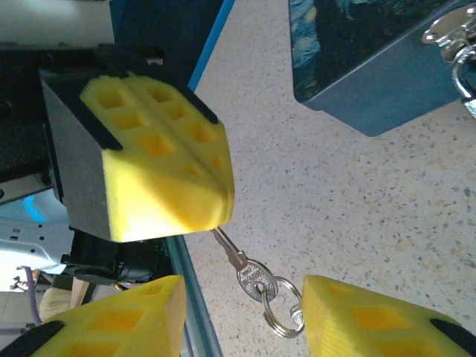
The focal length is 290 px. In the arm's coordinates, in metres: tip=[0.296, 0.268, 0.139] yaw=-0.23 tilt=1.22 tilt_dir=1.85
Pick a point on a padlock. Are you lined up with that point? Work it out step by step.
Padlock: pixel (448, 32)
Where the gripper would land if lowered straight down: (430, 309)
Offset right in the picture ≈ 0.070 m
Offset up in the picture ≈ 0.107 m
Picture right, in the arm's axes = (cos(yaw), sin(yaw)) = (cos(-0.23), sin(-0.23)) = (0.974, -0.228)
Picture up, in the arm's axes = (-sin(yaw), cos(yaw)) = (0.228, 0.974)
Move = offset right · picture right + offset up · picture up = 0.070 · (0.974, -0.228) + 0.107 · (0.228, 0.974) = (0.093, 0.088) m
Goal = tip + move = (0.296, 0.268) + (0.093, 0.088) = (0.389, 0.356) m
Length of the move = √(0.093² + 0.088²) = 0.128 m
Lined up (within 0.02 m)? 0.128 ≥ 0.02, so no
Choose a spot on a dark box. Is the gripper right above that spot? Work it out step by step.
Dark box: pixel (357, 68)
Where the gripper would land if lowered straight down: (430, 309)
Offset right in the picture ≈ 0.031 m, after correcting for the viewing angle (in raw pixels, the point is left of the landing spot)
Offset up in the picture ≈ 0.112 m
Picture right, in the arm's axes = (cos(yaw), sin(yaw)) = (cos(-0.23), sin(-0.23)) = (0.974, -0.228)
Picture up, in the arm's axes = (-sin(yaw), cos(yaw)) = (0.228, 0.974)
Move = offset right · picture right + offset up · picture up = 0.031 · (0.974, -0.228) + 0.112 · (0.228, 0.974) = (0.056, 0.102) m
Goal = tip + move = (0.296, 0.268) + (0.056, 0.102) = (0.352, 0.370) m
Length of the move = √(0.056² + 0.102²) = 0.116 m
Lined up (within 0.02 m)? 0.116 ≥ 0.02, so no
